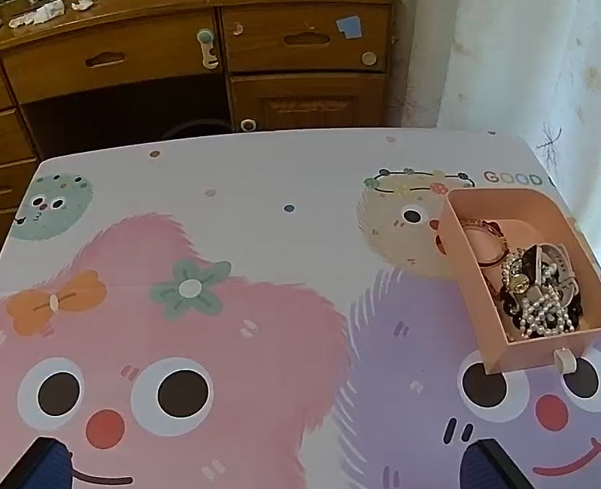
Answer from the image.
(1) Any counter in view? Yes or no?
Solution: Yes
(2) Is a desk visible? Yes or no?
Solution: Yes
